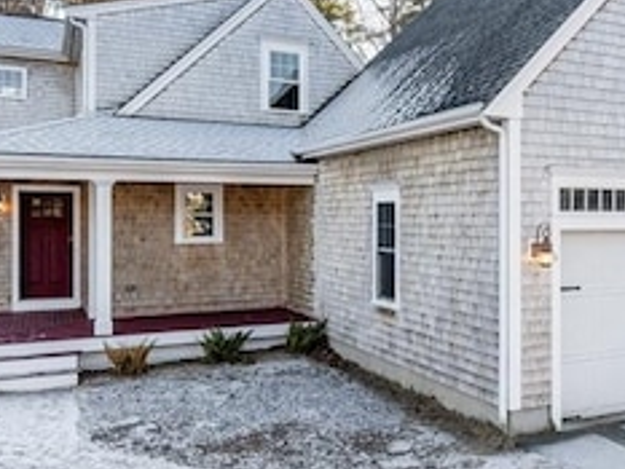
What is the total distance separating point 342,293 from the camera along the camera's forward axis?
11355 millimetres

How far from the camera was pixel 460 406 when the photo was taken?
805cm

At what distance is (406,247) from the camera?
30.1ft

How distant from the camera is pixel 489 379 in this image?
746 cm

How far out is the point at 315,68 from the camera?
14.5 m

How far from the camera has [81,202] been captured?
1439 cm

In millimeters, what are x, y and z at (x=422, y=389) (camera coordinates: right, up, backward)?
(1331, -1740, -8883)

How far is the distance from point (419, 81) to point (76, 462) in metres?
5.68

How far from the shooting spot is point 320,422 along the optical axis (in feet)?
27.5

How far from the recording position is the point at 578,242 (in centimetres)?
741

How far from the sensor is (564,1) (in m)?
7.42

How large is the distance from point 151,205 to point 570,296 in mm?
8058

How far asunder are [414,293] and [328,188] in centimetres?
337

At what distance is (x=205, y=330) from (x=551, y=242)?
20.1ft

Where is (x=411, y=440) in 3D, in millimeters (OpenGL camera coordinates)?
(1030, -1951, -7587)

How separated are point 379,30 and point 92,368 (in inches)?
657

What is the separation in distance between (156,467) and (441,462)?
8.06ft

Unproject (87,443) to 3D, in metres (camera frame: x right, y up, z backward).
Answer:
(-2.00, -1.91, -8.22)
